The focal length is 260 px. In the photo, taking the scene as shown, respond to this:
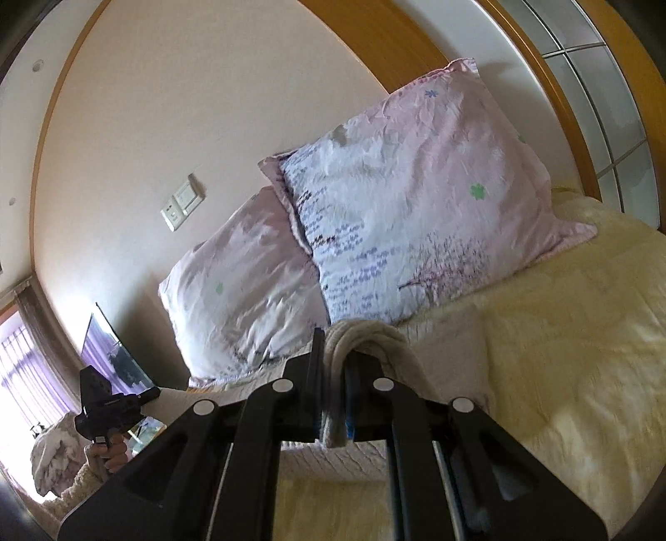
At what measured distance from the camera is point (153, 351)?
3.100 ft

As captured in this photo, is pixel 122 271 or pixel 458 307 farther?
pixel 122 271

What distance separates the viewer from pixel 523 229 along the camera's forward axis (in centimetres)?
28.0

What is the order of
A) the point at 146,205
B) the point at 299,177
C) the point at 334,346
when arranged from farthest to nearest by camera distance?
the point at 146,205
the point at 299,177
the point at 334,346

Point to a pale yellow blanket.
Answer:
[575, 333]

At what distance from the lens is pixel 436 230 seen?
0.326 m

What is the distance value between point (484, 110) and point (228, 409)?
1.581 ft

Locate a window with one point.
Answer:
(25, 366)

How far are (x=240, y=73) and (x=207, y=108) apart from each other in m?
0.127

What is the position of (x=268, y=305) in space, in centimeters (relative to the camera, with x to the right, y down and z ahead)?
(-13.1, 7.0, 50.5)

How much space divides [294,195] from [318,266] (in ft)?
0.493

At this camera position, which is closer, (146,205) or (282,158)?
(282,158)

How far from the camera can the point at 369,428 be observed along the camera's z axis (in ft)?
0.222

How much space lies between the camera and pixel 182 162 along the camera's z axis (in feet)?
1.883

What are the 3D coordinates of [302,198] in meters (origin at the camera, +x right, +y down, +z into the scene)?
(-0.059, -0.137, 0.473)

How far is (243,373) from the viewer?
0.564m

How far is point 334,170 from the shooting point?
1.390ft

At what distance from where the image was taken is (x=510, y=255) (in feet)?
0.944

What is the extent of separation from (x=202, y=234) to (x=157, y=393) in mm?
460
